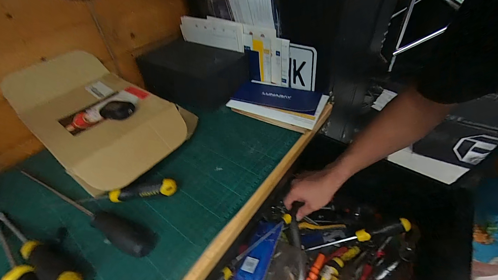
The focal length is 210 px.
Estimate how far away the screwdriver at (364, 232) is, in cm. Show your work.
Opposite edges: (303, 249), (411, 224)
Physical size parallel to the image plane ~ 25.8 cm
Size in the image = sqrt((411 - 303)**2 + (249 - 224)**2) = 111 px
Depth = focal length * physical size / size in the image = 210 * 25.8 / 111 = 48.8 cm
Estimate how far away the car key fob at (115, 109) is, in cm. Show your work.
Opposite edges: (99, 109), (134, 112)
Physical size parallel to the image plane ~ 6.8 cm
Size in the image = sqrt((134 - 99)**2 + (112 - 109)**2) = 35 px
Depth = focal length * physical size / size in the image = 210 * 6.8 / 35 = 40.8 cm
